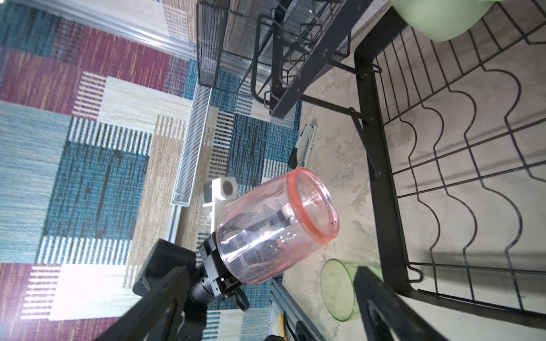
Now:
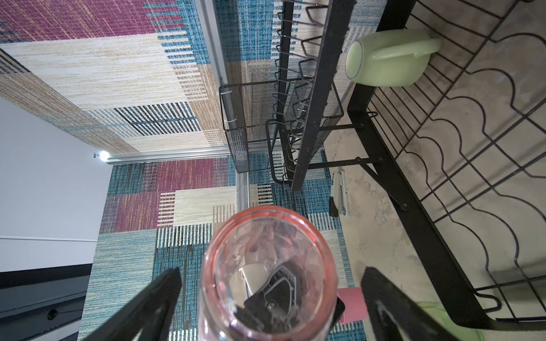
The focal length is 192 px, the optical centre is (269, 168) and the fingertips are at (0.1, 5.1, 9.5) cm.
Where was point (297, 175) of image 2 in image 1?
[286, 96]
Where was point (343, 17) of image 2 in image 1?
out of view
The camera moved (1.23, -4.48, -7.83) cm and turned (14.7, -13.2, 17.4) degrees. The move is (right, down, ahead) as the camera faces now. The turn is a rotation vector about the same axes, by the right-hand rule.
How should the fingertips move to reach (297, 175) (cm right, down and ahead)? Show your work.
Match in image 1: (286, 96)
Lens distortion: small, but non-square pixels can throw off triangulation
Depth ≈ 30.3 cm
Right of the camera ≈ 4.3 cm
Down from the camera ≈ 1.0 cm
Offset = (right, down, depth) - fingertips = (4.3, 1.0, 30.3) - (0.1, 5.1, 9.5) = (4.2, -4.1, 20.8) cm
If I closed now, would that point be between the fingertips? no
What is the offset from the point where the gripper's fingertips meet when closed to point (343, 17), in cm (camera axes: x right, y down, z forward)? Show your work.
Match in image 1: out of view, so can't triangulate
Depth ≈ 14.4 cm
Right of the camera ≈ 5.6 cm
Down from the camera ≈ -10.6 cm
Offset = (right, down, depth) - fingertips = (5.6, -10.6, 14.4) - (0.1, 5.1, 9.5) = (5.5, -15.7, 4.9) cm
If I closed now, would that point be between the fingertips? no
